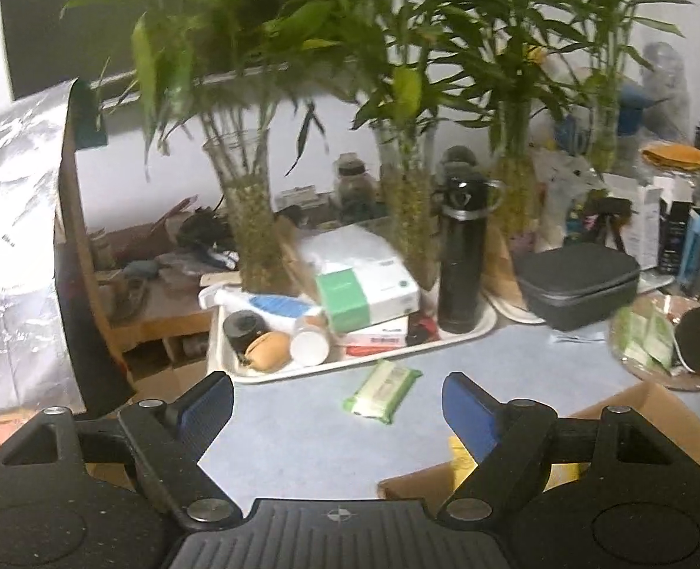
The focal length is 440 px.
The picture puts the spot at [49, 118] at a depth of five hundred fifty-seven millimetres.
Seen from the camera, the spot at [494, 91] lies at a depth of six hundred forty-seven millimetres.
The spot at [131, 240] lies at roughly one thousand one hundred seventeen millimetres from the camera.
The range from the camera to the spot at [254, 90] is five hundred sixty-eight millimetres.
